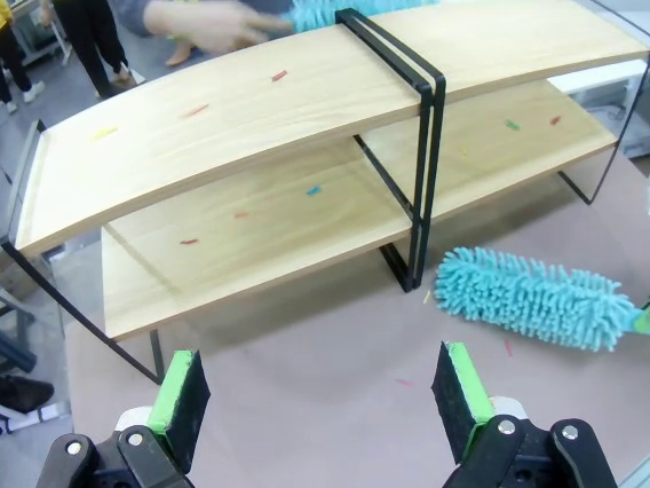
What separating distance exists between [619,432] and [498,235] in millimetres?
383

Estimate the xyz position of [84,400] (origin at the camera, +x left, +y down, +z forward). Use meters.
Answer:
(0.387, 0.253, 0.558)

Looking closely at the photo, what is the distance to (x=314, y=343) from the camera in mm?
592

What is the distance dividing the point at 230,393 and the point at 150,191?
34.6 cm

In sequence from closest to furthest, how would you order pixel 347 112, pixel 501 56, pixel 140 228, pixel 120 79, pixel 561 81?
pixel 347 112 < pixel 501 56 < pixel 140 228 < pixel 561 81 < pixel 120 79

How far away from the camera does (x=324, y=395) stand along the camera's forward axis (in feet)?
1.785

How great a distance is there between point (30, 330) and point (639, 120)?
11.113ft

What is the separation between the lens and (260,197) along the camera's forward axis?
21.86 inches

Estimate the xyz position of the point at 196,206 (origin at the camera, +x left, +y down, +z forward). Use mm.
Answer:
(179, -52, 559)

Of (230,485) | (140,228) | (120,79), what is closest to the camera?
(230,485)

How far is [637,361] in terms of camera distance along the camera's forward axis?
503mm

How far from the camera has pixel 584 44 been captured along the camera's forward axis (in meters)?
0.413

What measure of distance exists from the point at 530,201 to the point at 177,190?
623 millimetres

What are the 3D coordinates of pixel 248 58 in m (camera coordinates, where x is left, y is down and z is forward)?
(0.085, -0.210, 0.434)

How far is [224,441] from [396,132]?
0.512 metres

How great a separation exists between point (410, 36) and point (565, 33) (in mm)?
219

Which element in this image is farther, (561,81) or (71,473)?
(561,81)

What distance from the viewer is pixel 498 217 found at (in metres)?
0.689

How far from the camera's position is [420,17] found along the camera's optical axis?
1.518 feet

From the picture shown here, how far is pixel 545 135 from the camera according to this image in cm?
56.9

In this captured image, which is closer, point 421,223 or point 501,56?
point 501,56

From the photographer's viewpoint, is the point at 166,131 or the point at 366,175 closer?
the point at 166,131

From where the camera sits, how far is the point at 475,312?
56.1 cm
